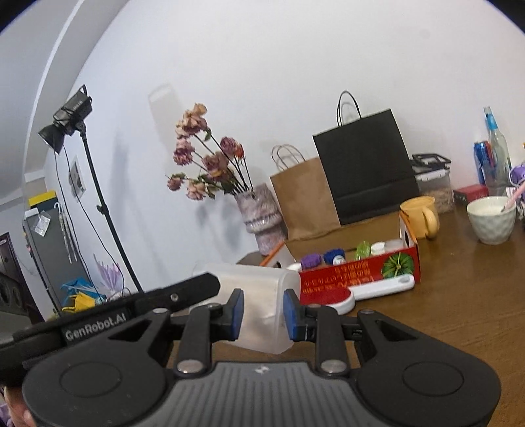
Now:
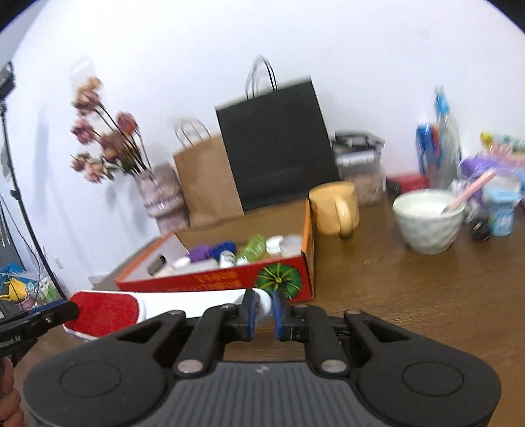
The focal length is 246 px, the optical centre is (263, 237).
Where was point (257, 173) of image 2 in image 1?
[352, 191]
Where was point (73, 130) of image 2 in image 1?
[176, 151]
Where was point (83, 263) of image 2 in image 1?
[164, 278]
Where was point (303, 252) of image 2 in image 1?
[415, 243]
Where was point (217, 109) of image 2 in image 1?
[314, 135]
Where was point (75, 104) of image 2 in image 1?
[184, 126]
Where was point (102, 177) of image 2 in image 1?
[203, 196]
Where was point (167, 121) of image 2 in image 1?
[261, 145]
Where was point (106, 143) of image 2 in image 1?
[211, 164]
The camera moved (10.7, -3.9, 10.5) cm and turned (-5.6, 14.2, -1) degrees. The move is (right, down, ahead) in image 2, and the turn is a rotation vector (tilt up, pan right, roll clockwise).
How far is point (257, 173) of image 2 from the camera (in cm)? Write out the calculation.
In image 1: (352, 191)
Lens distortion: too large to triangulate
Estimated depth ≈ 59.1 cm
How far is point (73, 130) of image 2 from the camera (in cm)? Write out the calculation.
In image 1: (176, 151)
Lens distortion: too large to triangulate
Estimated depth ≈ 49.4 cm
